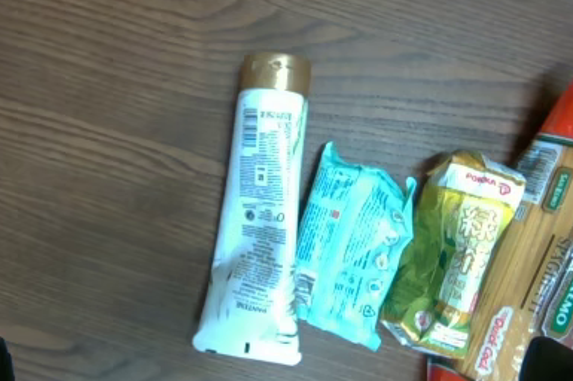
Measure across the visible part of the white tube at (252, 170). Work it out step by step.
Actual size ≈ 21.0 cm
Opposite edges: (246, 358), (257, 54)
Apparent size = sqrt((257 - 246)^2 + (358 - 54)^2) = 304 px
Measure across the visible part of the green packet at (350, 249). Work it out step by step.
Actual size ≈ 12.0 cm
Opposite edges: (326, 329), (375, 168)
Apparent size = sqrt((375 - 326)^2 + (329 - 168)^2) = 168 px
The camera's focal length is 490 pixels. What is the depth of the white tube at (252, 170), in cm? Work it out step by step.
Depth = focal length * actual size / apparent size = 490 * 21.0 / 304 = 33.8 cm
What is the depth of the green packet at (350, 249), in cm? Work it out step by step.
Depth = focal length * actual size / apparent size = 490 * 12.0 / 168 = 35.0 cm
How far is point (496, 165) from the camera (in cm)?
32.2
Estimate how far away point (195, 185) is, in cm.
36.5
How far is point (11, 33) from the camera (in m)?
0.36
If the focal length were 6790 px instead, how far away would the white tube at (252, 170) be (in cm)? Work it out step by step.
Depth = focal length * actual size / apparent size = 6790 * 21.0 / 304 = 469.0 cm
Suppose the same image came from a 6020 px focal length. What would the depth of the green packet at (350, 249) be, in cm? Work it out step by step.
Depth = focal length * actual size / apparent size = 6020 * 12.0 / 168 = 430.0 cm
